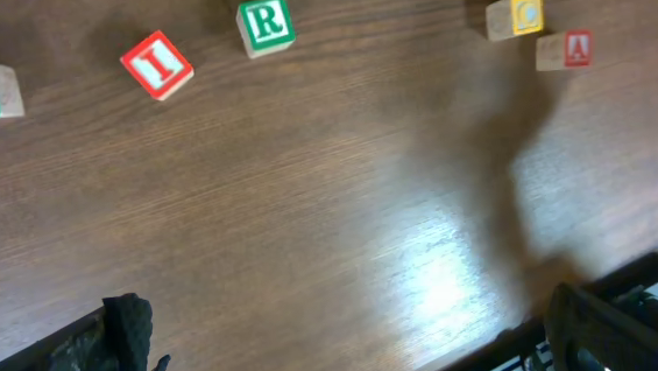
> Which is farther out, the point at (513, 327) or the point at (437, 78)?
the point at (513, 327)
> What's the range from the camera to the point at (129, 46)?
250 millimeters
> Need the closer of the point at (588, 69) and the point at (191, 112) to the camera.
the point at (191, 112)
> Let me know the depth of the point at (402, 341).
359 millimeters
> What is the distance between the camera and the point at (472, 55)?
326 millimeters
